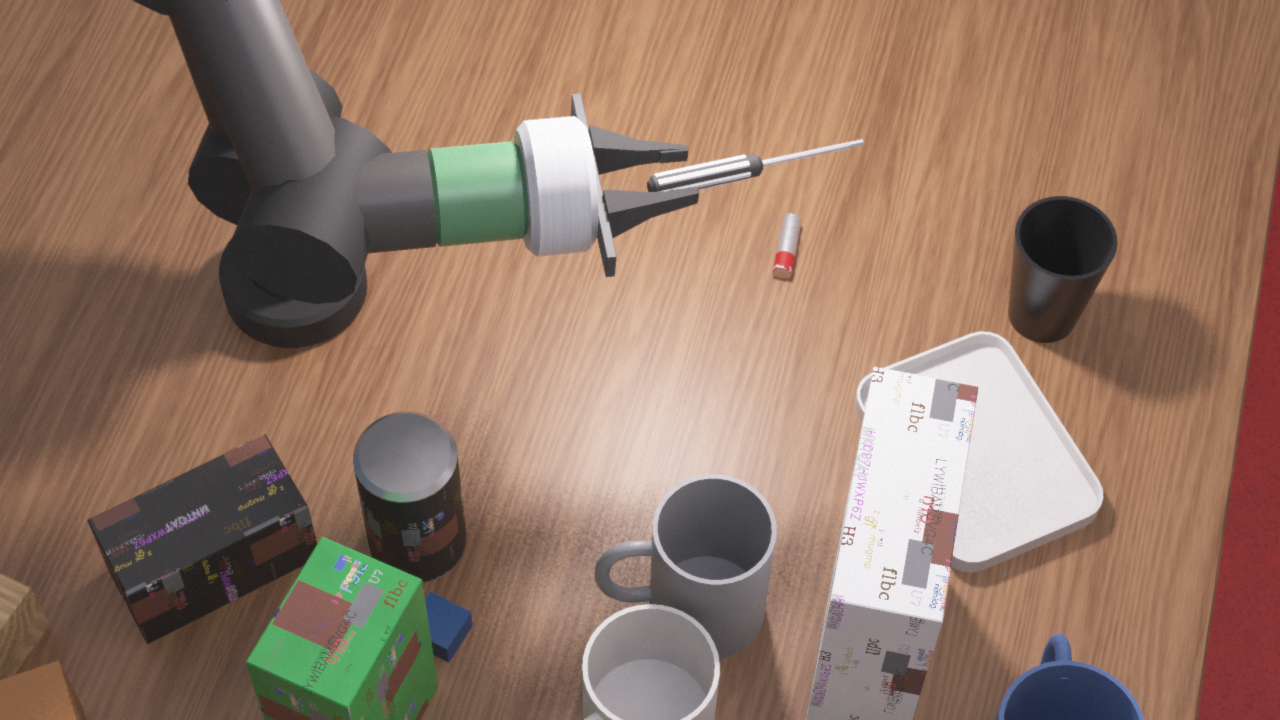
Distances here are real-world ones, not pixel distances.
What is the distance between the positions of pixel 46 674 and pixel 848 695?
49.2 cm

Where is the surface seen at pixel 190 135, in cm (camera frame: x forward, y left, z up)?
(166.4, 34.2, 17.1)

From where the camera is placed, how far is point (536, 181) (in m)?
1.306

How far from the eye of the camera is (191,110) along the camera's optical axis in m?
1.676

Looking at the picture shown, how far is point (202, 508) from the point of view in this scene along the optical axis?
1.411 m

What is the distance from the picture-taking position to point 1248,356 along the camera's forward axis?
1573 mm

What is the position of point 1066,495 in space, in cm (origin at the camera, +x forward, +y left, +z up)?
(150.6, -29.4, -9.3)

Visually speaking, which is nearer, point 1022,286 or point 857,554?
point 857,554

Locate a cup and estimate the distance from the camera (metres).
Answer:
[1060,250], 1.565 metres

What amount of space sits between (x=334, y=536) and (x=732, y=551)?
270mm

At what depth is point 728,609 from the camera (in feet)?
4.516

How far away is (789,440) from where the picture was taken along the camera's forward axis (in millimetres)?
1529

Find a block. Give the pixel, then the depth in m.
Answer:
(446, 625), 1.425 m

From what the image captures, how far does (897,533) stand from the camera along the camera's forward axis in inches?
48.87

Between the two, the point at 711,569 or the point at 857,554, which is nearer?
the point at 857,554

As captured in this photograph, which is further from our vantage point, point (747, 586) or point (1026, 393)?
point (1026, 393)

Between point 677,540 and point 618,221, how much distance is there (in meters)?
0.234

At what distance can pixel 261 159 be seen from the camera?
1.288 metres

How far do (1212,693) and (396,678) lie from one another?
3.811ft
